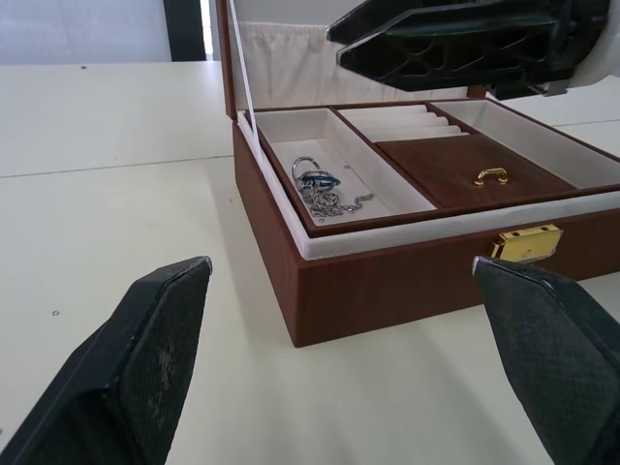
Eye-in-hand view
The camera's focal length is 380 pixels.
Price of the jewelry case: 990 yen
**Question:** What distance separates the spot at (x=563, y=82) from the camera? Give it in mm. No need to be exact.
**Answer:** About 172 millimeters from the camera.

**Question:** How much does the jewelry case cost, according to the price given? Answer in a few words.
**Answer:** 990 yen

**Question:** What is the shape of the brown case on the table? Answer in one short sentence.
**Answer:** The brown case is rectangular.

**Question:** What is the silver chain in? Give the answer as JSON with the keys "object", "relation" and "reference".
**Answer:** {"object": "silver chain", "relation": "in", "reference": "brown box"}

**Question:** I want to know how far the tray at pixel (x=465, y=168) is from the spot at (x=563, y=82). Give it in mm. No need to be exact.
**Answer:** roughly 57 millimeters

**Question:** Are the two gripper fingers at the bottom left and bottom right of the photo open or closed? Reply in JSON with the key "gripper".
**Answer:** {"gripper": "open"}

